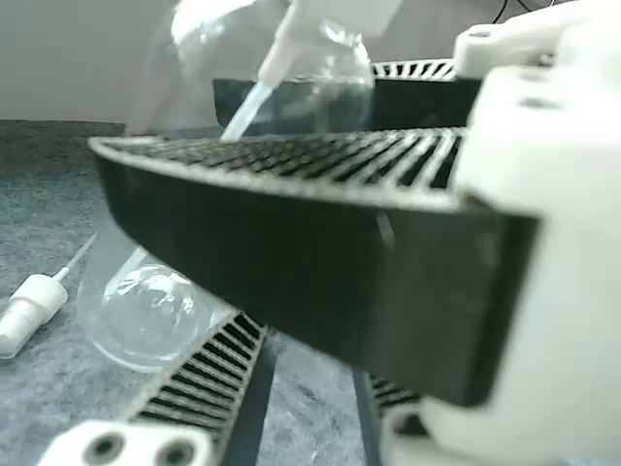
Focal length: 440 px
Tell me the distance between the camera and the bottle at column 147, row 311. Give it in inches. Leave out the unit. 10.6
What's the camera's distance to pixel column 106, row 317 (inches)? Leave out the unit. 10.1
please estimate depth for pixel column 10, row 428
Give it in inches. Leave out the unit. 7.5
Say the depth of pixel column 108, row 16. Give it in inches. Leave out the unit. 15.2
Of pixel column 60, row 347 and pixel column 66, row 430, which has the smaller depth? pixel column 66, row 430
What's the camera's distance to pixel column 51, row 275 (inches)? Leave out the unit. 10.6
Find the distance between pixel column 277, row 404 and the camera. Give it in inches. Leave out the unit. 9.6
